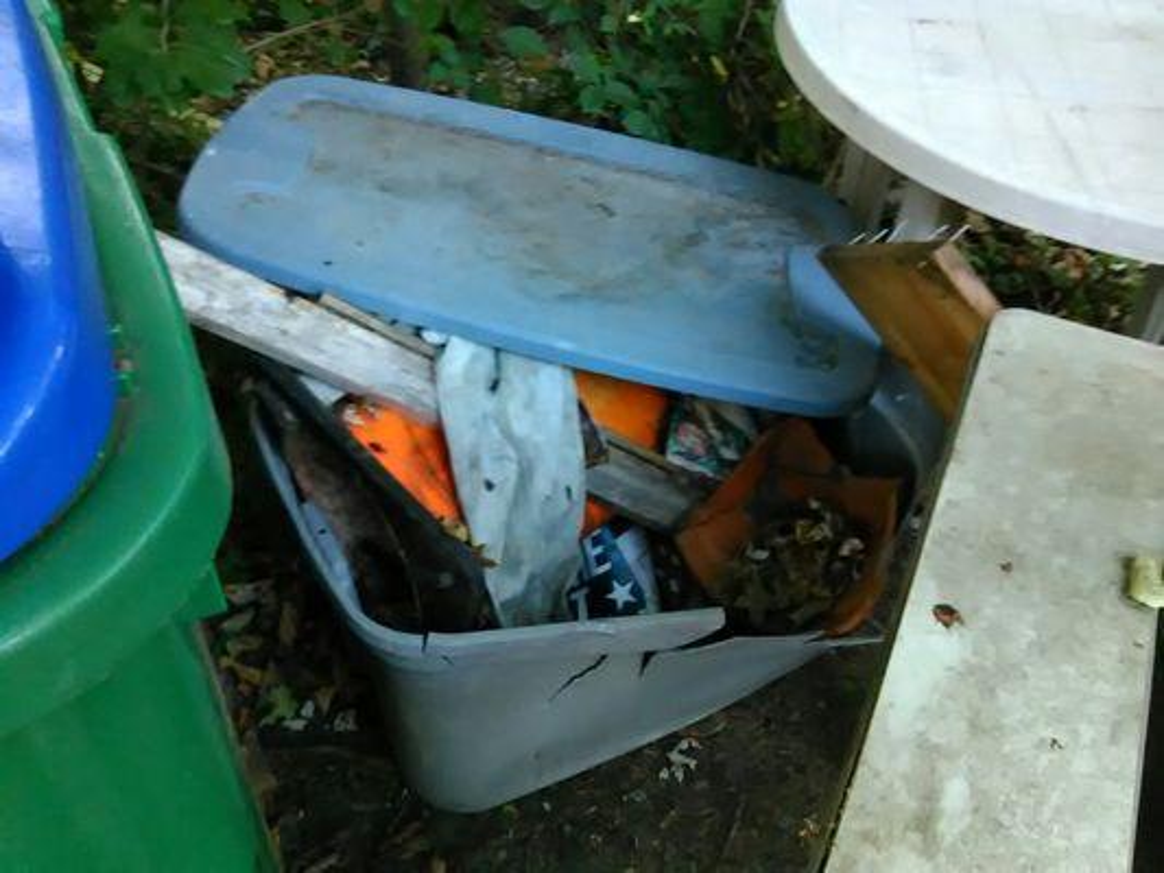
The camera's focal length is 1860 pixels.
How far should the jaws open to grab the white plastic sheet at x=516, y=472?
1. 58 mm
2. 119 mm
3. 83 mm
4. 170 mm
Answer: 2.
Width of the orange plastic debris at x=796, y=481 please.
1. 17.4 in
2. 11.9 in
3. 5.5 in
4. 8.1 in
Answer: 4.
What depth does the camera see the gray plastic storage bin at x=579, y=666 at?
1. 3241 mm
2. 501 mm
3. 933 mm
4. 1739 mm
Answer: 4.
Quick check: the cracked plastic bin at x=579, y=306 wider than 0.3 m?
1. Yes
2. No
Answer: 1.
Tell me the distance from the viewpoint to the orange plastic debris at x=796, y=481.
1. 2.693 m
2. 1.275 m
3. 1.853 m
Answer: 3.
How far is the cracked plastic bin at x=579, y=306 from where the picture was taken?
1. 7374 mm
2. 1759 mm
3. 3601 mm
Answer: 2.
